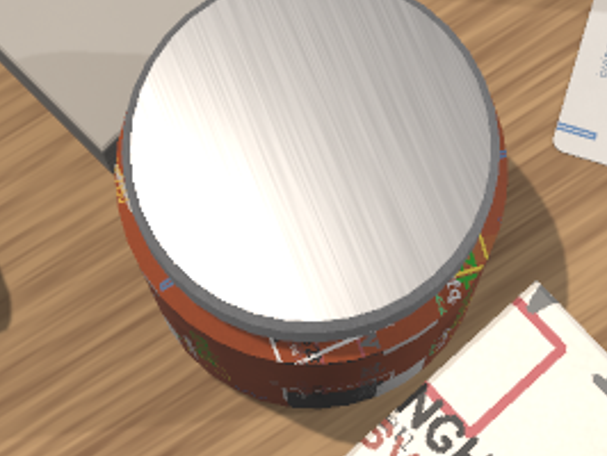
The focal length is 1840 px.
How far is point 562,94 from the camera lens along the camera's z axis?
0.474m

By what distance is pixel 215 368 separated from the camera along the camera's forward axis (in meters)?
0.432

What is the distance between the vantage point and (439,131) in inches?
14.65

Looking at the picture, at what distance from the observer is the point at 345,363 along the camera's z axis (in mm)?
385

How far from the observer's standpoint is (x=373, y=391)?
43.8 centimetres

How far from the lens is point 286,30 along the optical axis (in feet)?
1.238

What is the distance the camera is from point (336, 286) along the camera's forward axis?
36.5 cm

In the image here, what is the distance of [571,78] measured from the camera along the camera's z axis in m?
0.474
